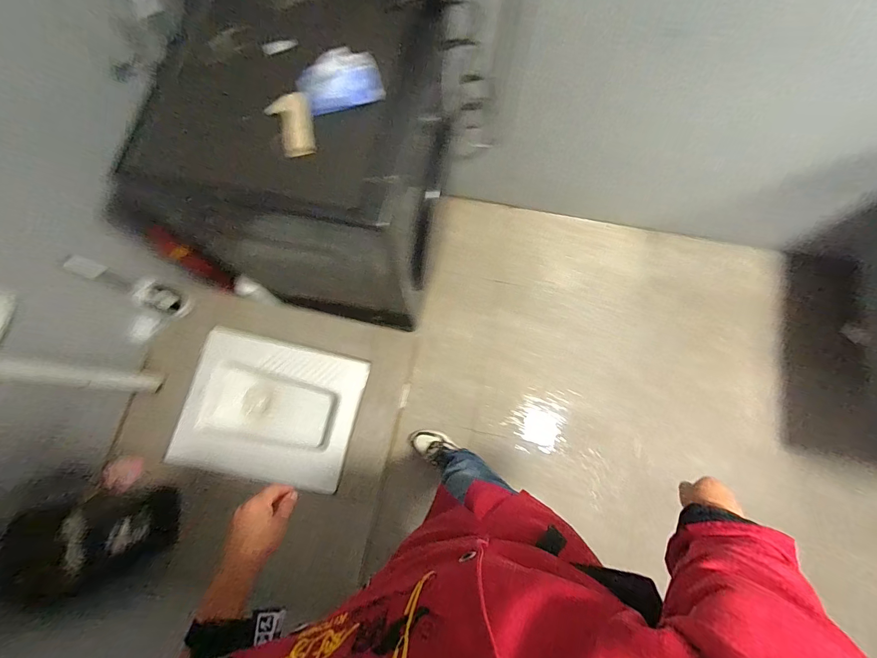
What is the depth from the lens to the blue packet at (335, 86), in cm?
72.3
